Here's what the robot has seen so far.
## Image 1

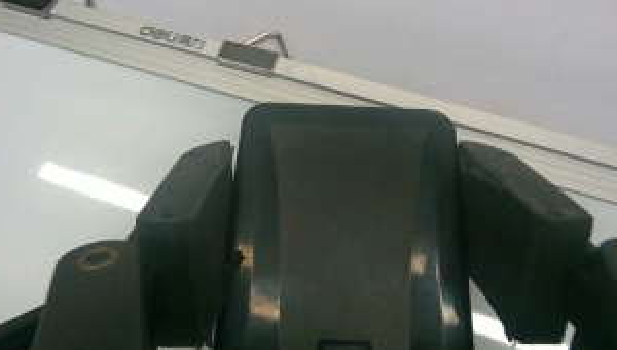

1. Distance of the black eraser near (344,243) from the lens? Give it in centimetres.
Approximately 8.1 centimetres.
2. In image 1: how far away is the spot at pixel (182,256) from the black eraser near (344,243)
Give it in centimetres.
The distance is about 2.9 centimetres.
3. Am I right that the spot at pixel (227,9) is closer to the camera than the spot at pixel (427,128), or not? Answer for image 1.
No.
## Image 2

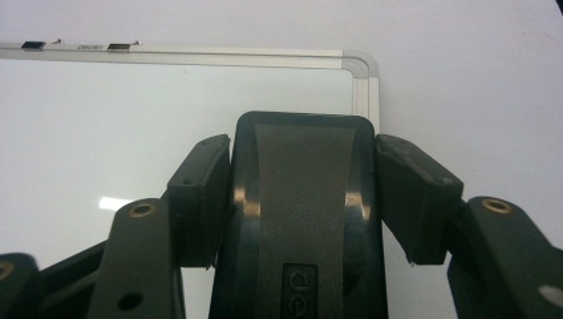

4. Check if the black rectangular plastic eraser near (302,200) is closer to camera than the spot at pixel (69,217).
Yes.
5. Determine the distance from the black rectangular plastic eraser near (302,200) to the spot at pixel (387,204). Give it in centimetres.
It comes to 2.8 centimetres.
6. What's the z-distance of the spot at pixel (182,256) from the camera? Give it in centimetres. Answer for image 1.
It's roughly 7.0 centimetres from the lens.
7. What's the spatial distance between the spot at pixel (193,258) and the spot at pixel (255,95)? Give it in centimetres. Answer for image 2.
Roughly 14.7 centimetres.
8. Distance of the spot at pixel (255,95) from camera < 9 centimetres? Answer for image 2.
No.
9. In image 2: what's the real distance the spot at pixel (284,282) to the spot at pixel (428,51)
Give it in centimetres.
roughly 21.6 centimetres
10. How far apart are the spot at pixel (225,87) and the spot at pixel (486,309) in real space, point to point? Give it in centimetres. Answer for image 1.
Around 9.6 centimetres, point to point.
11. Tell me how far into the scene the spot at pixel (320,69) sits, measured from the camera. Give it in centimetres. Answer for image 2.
Roughly 20.7 centimetres from the viewpoint.
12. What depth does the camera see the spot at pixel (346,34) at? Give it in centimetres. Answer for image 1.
Looks like 16.1 centimetres.
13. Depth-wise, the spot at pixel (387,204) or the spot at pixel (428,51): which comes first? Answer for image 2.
Going with the spot at pixel (387,204).
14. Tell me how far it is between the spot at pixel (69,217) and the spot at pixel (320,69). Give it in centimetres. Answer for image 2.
Looks like 18.8 centimetres.
